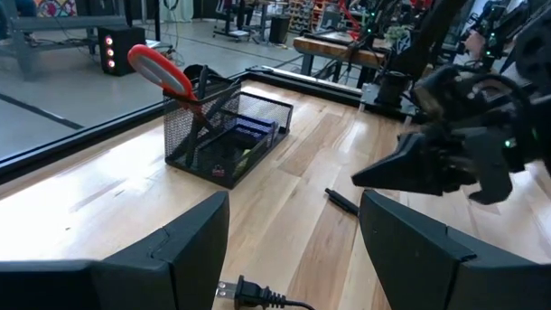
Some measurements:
Q1. From the camera, how far is point (x=380, y=145)?
A1. about 21 in

Q2. From the camera, how far is point (x=45, y=123)?
A2. about 78 in

Q3. From the camera, how far is point (x=195, y=265)?
A3. about 3 in

Q4. From the camera, how far is point (x=44, y=27)?
A4. about 103 in

Q5. From the camera, how far is point (x=200, y=57)?
A5. about 139 in

